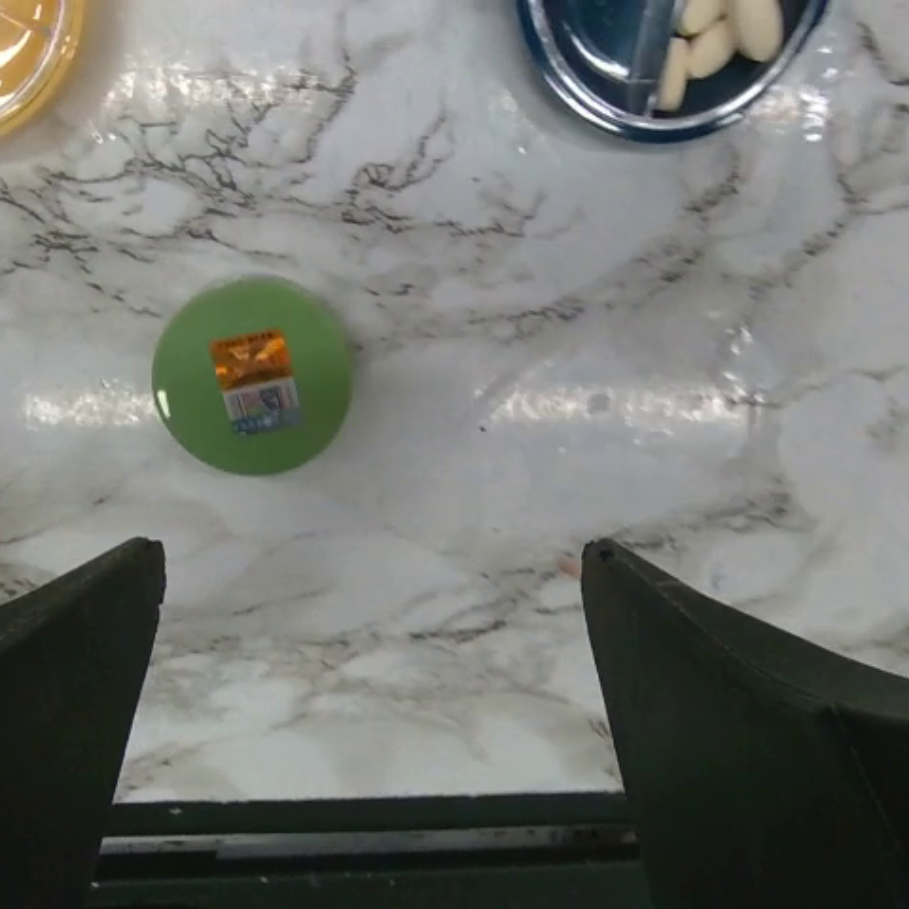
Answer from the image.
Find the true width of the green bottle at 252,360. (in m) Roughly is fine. About 0.05 m.
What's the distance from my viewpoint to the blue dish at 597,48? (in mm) About 172 mm.
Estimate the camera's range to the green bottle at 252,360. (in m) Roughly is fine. About 0.18 m.
